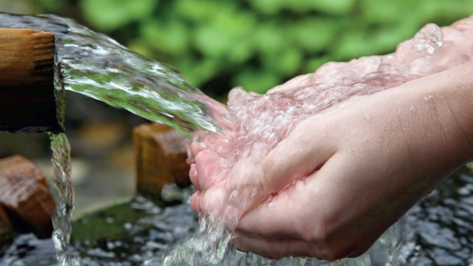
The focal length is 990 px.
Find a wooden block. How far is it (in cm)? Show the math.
Position in the image: (159, 158)
Edge pixels: (154, 123), (159, 195)
Apparent span = sqrt((159 - 154)^2 + (195 - 123)^2) = 72 px
True span ≈ 8.0 cm
Distance from the camera = focal length * true span / apparent span = 990 * 8.0 / 72 = 110.0 cm
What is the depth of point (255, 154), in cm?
81.8
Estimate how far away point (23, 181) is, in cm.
104.0
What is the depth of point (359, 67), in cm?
97.1
